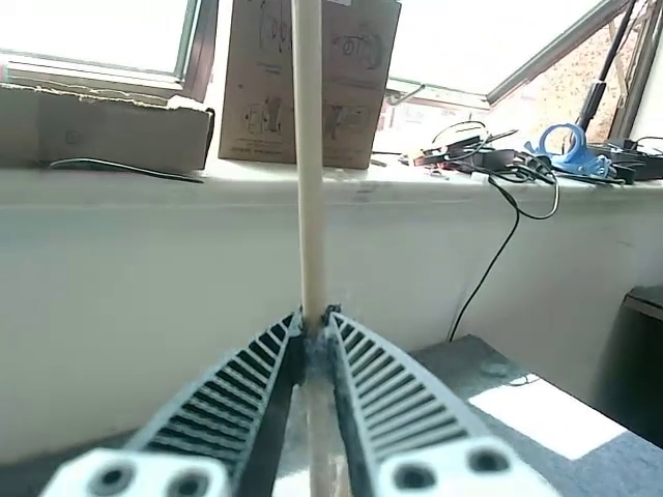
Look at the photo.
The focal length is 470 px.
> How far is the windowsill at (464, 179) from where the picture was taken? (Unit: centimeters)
It's 61.0 cm away.
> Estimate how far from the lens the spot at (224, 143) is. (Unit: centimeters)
Around 48.1 cm.
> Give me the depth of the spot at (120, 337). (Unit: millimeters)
The camera is 435 mm from the spot at (120, 337).
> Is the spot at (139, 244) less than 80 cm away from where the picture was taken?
Yes.
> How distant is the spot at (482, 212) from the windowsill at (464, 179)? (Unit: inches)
Close to 2.8 in.
